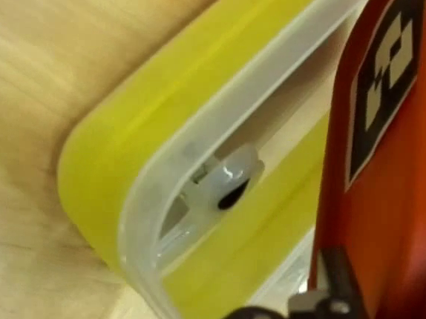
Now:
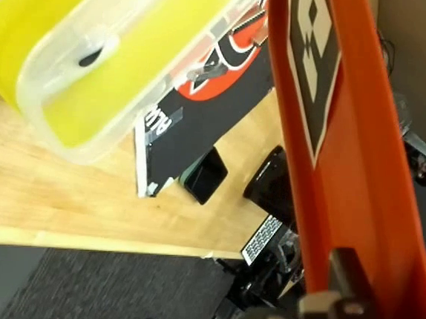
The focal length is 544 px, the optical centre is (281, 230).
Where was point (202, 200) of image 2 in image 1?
out of view
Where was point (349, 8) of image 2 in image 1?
moved
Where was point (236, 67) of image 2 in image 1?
hidden
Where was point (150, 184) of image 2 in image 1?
out of view
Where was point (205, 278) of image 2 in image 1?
out of view
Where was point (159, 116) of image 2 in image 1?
hidden
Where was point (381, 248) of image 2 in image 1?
moved
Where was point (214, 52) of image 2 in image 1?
hidden
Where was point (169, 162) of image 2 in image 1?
hidden
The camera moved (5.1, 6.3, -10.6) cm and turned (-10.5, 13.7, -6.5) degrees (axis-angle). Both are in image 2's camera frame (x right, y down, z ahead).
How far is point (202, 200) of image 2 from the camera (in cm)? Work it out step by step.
Match in image 1: out of view, so can't triangulate
Depth by eye ~ 80.3 cm
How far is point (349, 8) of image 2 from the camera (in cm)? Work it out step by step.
Match in image 1: it moved, so can't triangulate
Depth by eye ~ 16.3 cm
